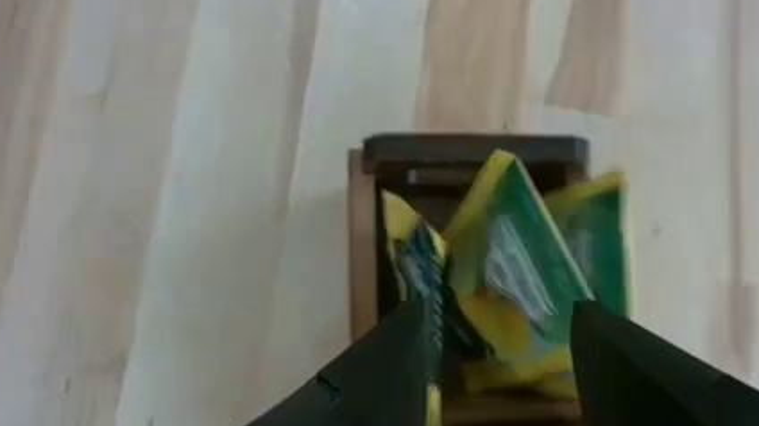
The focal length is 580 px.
**Vertically, in the gripper's view, how far is the tray at [471, 154] from the jaws' center line?**
Up: 1.7 cm

**What distance along the pointing axis separates the jaws from the tray at [471, 154]?**
7.5 cm

**How far should the hand move laterally to line up with the tray at [471, 154]?**
Left: 0.5 cm

